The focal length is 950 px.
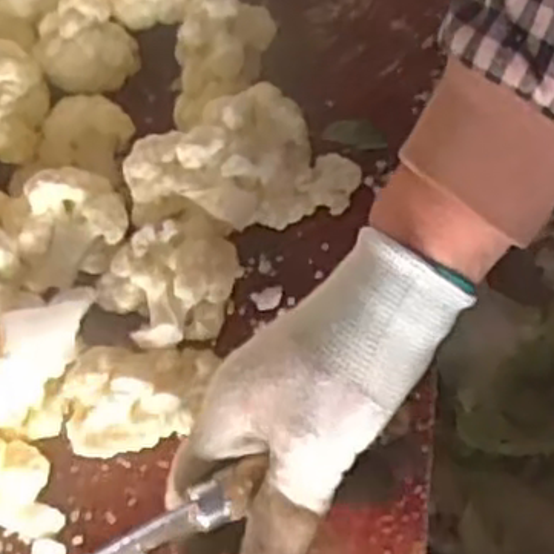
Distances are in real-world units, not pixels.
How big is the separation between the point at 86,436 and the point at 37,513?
40 mm

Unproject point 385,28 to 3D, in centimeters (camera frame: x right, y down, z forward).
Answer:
(6.2, -14.1, 52.4)

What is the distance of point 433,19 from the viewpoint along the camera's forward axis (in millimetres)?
521

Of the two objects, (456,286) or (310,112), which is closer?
(456,286)

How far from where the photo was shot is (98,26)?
494 mm

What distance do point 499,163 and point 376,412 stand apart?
10.3cm

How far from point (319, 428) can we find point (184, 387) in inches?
4.38

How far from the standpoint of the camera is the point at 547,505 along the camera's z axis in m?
0.72

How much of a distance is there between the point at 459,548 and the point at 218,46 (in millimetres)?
450

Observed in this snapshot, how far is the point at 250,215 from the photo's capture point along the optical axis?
452 mm

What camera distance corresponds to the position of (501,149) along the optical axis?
1.156 feet

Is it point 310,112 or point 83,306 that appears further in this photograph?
point 310,112

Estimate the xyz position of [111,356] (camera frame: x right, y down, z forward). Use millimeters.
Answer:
(-73, 34, 440)

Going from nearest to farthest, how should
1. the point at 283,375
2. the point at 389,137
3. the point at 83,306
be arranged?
the point at 283,375 → the point at 83,306 → the point at 389,137

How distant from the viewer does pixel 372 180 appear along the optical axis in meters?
0.49

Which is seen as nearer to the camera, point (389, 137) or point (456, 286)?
point (456, 286)

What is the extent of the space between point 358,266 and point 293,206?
0.12 meters

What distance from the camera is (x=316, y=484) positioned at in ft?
1.18

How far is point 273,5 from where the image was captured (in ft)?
1.76

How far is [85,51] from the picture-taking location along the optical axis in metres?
0.49

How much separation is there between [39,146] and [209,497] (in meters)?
0.21

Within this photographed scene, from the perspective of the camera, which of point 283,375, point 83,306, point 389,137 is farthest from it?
point 389,137

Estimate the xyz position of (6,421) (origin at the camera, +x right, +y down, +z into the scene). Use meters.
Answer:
(-0.122, 0.064, 0.457)
